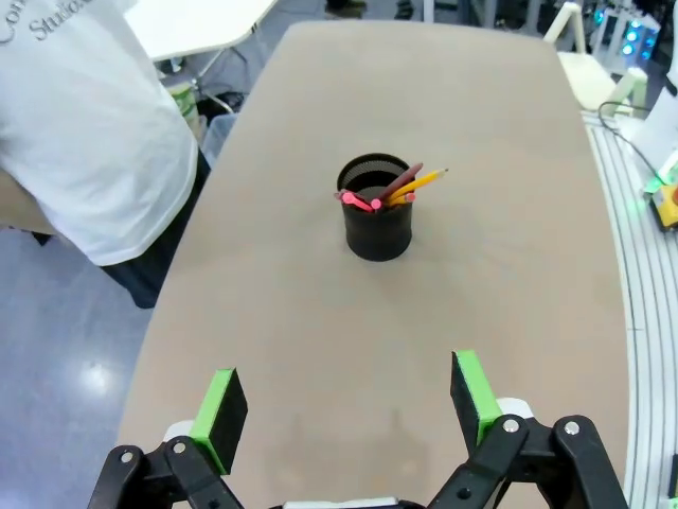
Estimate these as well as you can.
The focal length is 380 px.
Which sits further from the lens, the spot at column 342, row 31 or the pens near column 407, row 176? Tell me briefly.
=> The spot at column 342, row 31 is further away.
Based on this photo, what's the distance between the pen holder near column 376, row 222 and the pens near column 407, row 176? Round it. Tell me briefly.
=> Roughly 6 centimetres.
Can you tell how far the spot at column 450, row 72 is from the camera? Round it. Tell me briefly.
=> Around 63 centimetres.
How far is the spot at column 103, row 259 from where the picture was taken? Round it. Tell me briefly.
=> 61 centimetres or so.
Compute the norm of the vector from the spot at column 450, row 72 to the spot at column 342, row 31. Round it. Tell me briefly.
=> Roughly 27 centimetres.
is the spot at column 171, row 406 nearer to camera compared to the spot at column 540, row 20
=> yep
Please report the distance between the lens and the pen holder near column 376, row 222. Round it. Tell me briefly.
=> 39 centimetres or so.
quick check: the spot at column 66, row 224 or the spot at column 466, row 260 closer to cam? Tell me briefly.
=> The closer one is the spot at column 466, row 260.
